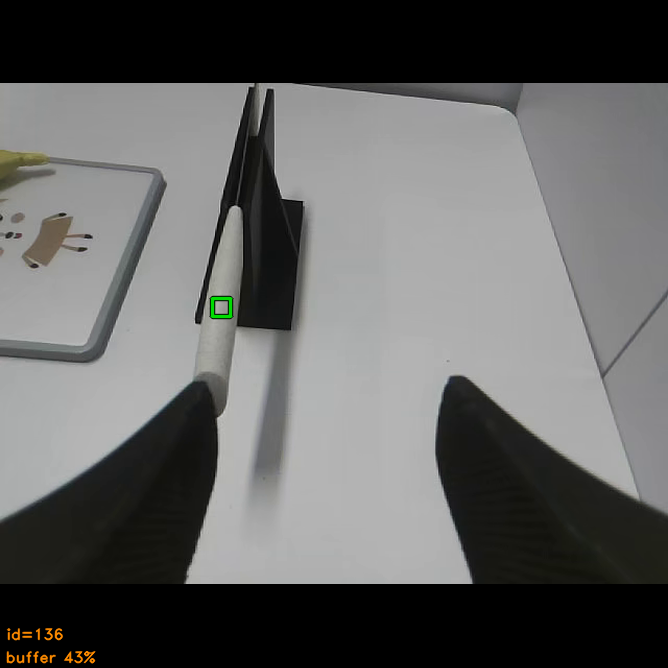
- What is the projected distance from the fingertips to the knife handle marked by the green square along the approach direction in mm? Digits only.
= 151
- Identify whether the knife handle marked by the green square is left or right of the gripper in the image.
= left
